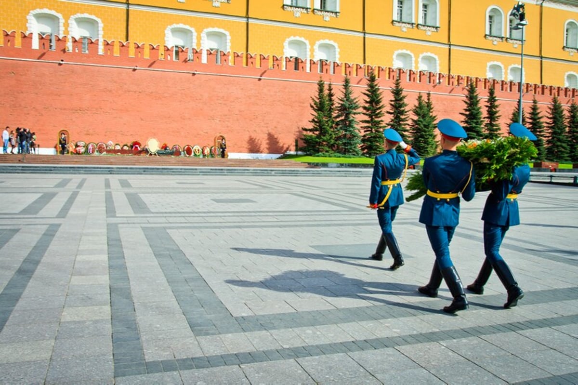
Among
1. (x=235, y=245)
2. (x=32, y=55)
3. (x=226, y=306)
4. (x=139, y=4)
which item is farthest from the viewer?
(x=139, y=4)

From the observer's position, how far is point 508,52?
1757 inches

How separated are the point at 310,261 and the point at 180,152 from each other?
80.0 feet

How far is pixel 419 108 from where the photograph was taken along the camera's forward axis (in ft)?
113

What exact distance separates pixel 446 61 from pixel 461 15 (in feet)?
13.4

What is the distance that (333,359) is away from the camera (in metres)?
3.43

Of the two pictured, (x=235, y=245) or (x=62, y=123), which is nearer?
(x=235, y=245)

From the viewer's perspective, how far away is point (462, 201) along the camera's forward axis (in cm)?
1404

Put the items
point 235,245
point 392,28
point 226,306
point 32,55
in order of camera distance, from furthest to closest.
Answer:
point 392,28, point 32,55, point 235,245, point 226,306

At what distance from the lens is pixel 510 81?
40.1 meters

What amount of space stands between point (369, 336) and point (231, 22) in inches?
1326

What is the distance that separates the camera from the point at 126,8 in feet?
107

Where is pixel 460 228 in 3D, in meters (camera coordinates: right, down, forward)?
(2.89, 0.61, 9.04)

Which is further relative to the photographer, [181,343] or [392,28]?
[392,28]

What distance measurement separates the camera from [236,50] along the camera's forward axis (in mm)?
35250

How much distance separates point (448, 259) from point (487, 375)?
139 cm

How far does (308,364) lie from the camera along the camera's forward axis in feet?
11.0

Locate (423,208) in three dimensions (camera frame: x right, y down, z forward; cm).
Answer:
(116, 14, 463)

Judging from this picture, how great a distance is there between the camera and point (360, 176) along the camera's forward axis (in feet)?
85.8

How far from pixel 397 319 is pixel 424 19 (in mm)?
41660

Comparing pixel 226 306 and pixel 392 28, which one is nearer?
pixel 226 306

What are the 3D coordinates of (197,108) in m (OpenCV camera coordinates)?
(-5.18, -4.76, 30.25)

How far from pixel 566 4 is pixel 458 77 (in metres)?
16.0
